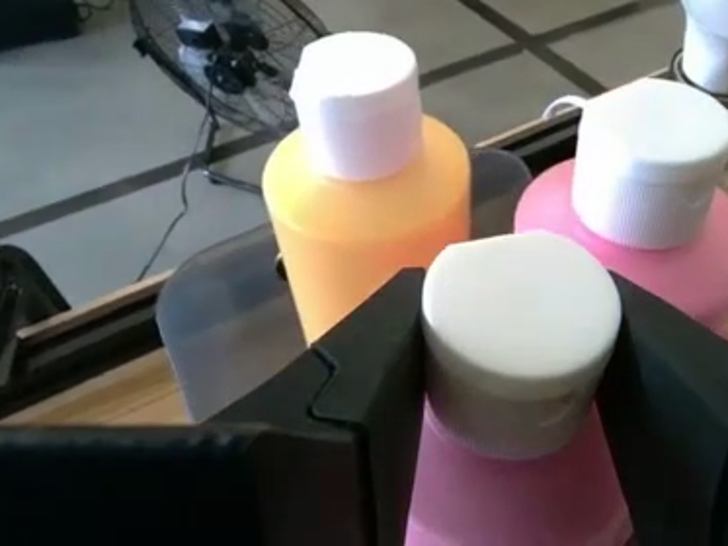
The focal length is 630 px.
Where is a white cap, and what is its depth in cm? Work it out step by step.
Pixel: (520, 293)
Edges: (516, 235), (530, 457)
Size in pixels = √((530 − 516)² + (457 − 235)²) = 222 px
True size ≈ 3.1 cm
Depth = focal length × true size ÷ size in pixels = 630 × 3.1 ÷ 222 = 8.8 cm
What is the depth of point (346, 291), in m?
0.15
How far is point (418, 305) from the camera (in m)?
0.09
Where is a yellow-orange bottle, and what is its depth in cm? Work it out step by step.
Pixel: (369, 168)
Edges: (268, 204), (465, 147)
Size in pixels = √((465 − 268)² + (204 − 147)²) = 205 px
True size ≈ 4.9 cm
Depth = focal length × true size ÷ size in pixels = 630 × 4.9 ÷ 205 = 15.1 cm
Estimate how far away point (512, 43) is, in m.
2.16
